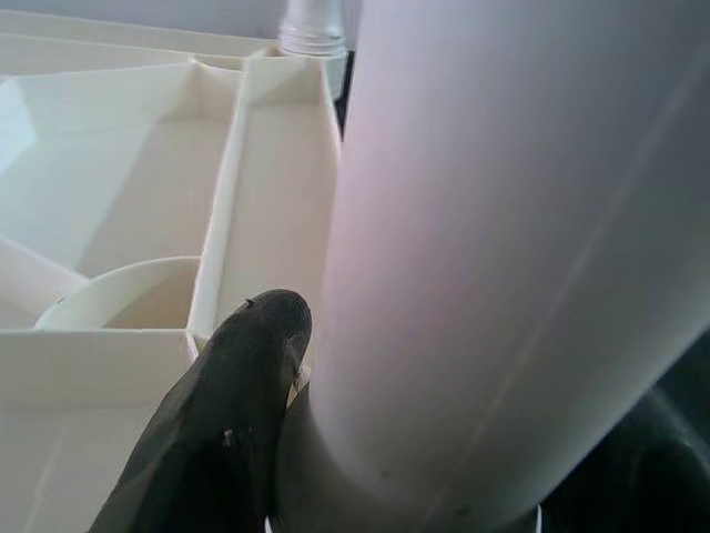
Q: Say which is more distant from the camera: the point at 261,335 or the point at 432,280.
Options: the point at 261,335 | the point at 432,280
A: the point at 261,335
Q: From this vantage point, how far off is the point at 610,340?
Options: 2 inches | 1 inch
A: 2 inches
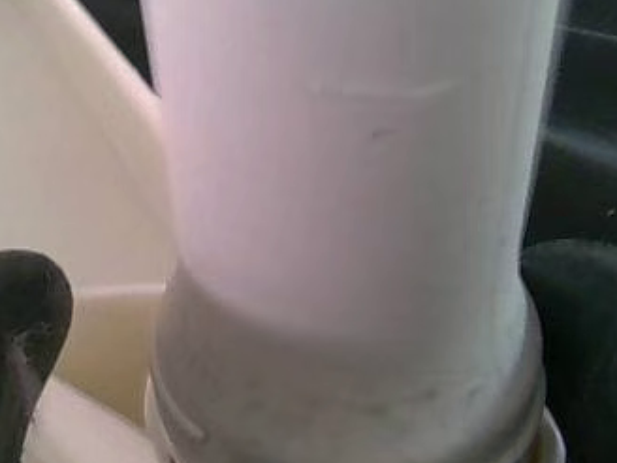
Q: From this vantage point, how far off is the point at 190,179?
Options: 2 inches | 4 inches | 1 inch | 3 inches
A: 3 inches
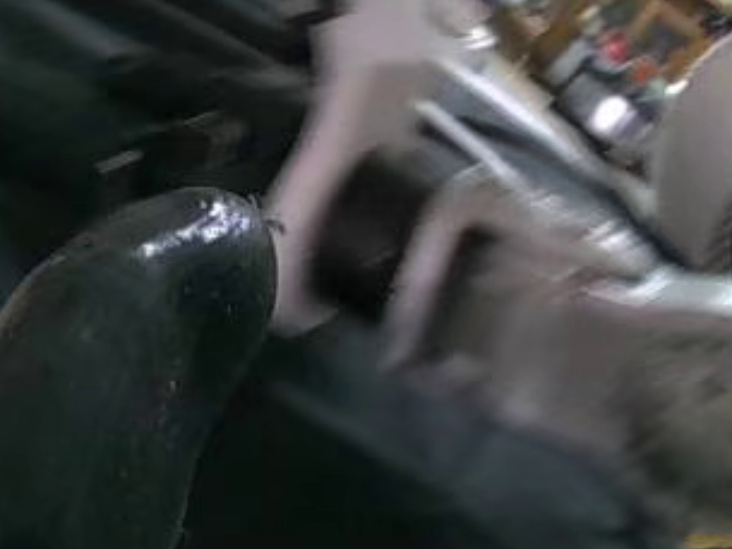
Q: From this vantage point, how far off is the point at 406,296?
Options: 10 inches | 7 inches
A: 10 inches
